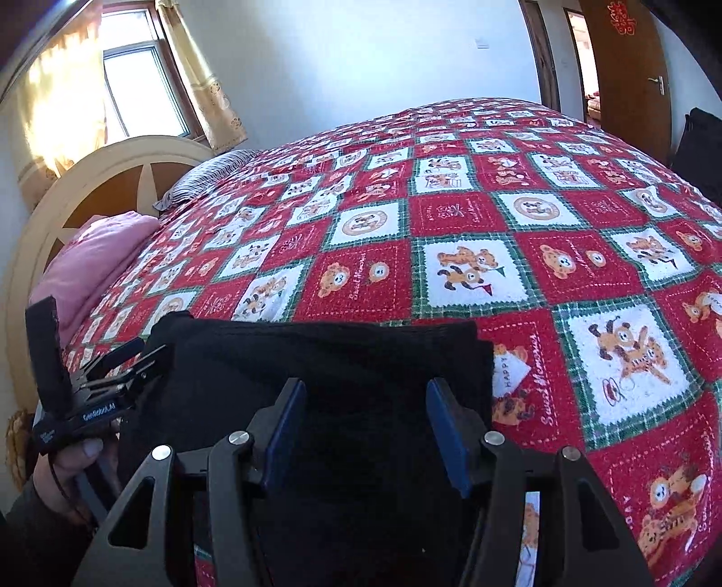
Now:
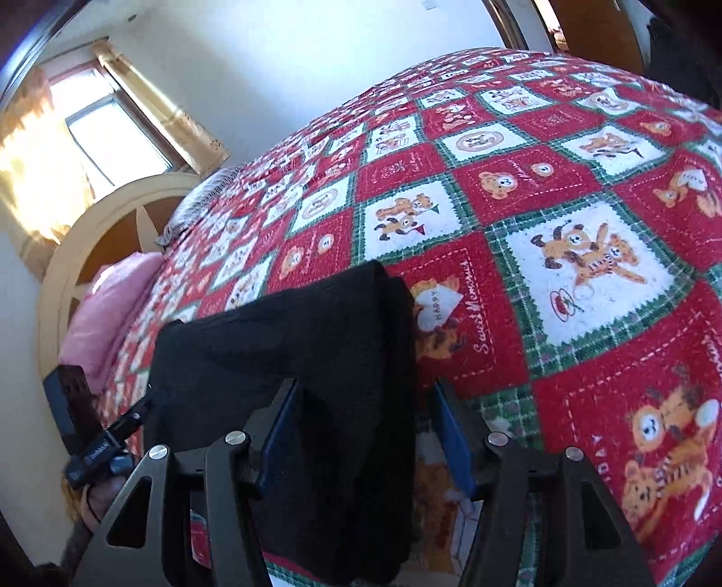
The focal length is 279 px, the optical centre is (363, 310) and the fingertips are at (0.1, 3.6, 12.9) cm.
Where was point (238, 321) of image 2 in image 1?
[290, 337]
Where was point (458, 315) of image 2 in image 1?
[526, 386]
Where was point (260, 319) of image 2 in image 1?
[319, 342]
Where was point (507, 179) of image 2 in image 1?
[566, 259]
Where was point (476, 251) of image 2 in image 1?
[544, 328]
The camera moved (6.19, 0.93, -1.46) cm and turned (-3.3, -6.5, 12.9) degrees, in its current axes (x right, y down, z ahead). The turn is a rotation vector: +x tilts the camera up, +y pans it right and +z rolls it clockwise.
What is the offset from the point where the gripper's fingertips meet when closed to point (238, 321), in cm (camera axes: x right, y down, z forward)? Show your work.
Match in image 1: (290, 337)
Lens distortion: too large to triangulate
Depth by eye ≈ 16.4 cm
Right of the camera ≈ -7.9 cm
Down from the camera ≈ 0.7 cm
Offset = (right, down, depth) - fingertips = (-7.9, 0.7, 16.4) - (0.1, 3.6, 12.9) = (-8.0, -2.9, 3.5) cm
Would closing now pinch that exact spot? no
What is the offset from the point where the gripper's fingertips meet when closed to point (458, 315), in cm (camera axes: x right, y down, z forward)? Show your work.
Match in image 1: (526, 386)
Lens distortion: too large to triangulate
Depth by eye ≈ 13.1 cm
Right of the camera = (x - centre x) · depth / focal length = (458 - 363) · 13.1 / 279 = 4.5 cm
Down from the camera = (y - centre y) · depth / focal length = (315 - 310) · 13.1 / 279 = 0.2 cm
Offset = (right, down, depth) - fingertips = (4.5, 0.2, 13.1) - (0.1, 3.6, 12.9) = (4.4, -3.4, 0.2) cm
Would closing now pinch that exact spot? no
